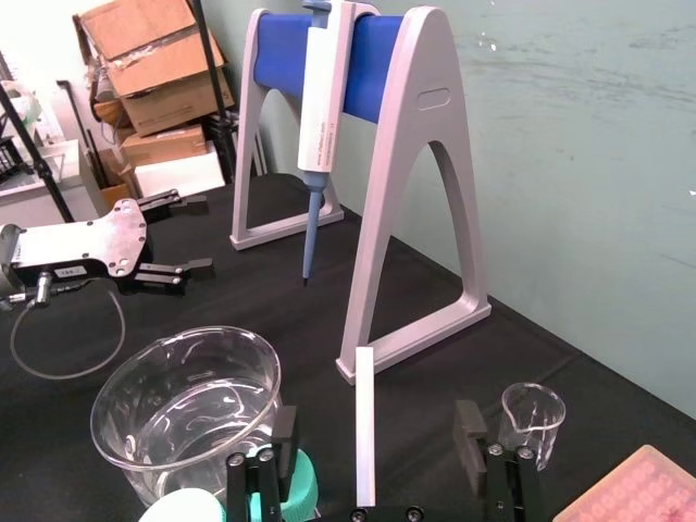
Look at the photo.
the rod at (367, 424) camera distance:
174 mm.
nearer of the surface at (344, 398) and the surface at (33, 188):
The surface at (344, 398).
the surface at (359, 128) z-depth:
1029 mm.
